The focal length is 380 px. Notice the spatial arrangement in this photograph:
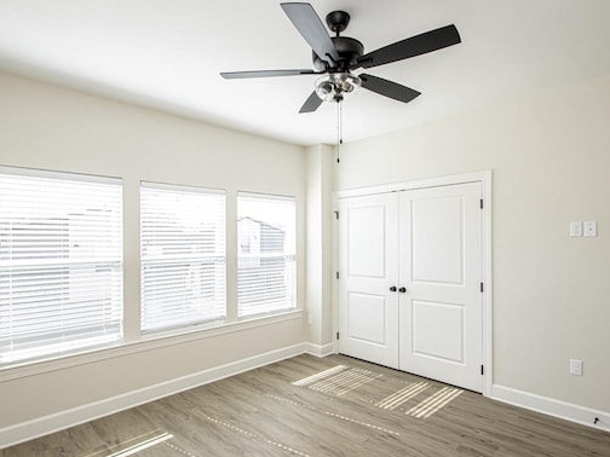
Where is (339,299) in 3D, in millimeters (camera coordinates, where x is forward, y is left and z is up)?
(4914, -448, -917)

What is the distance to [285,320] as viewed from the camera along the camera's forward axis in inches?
188

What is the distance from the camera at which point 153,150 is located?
365 centimetres

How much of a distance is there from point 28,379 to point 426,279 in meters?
3.62

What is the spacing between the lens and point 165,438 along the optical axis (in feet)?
9.37

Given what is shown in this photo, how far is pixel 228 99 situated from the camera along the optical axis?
11.2 feet

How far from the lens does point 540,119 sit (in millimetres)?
3263

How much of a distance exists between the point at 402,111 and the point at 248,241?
217 centimetres

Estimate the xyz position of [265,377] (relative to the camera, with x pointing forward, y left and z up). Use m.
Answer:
(4.09, 0.42, -1.61)

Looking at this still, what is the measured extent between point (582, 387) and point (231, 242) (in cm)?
347

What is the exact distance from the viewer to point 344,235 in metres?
4.87

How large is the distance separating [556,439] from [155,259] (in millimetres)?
3614

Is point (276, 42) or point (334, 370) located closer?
point (276, 42)

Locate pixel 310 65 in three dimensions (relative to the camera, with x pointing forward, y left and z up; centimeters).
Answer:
(278, -4, 117)

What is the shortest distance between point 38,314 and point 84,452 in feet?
3.54

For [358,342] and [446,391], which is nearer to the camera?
[446,391]

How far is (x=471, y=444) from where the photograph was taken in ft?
8.96

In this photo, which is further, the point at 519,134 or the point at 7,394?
the point at 519,134

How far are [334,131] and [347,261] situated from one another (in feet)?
5.28

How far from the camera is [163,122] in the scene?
3.74 metres

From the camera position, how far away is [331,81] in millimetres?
2153

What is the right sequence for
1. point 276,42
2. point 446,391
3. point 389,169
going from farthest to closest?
point 389,169 > point 446,391 > point 276,42

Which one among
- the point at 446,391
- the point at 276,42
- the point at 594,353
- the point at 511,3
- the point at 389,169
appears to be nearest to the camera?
the point at 511,3
